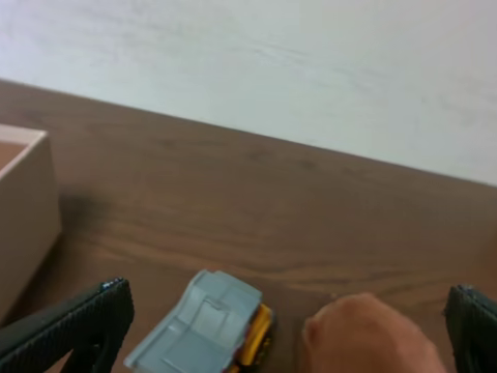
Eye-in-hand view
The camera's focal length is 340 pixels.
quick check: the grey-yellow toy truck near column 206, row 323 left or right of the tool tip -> left
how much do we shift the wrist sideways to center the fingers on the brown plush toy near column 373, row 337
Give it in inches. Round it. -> right 2 inches
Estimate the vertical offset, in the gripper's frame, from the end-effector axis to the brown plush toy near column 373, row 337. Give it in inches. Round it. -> down 4 inches
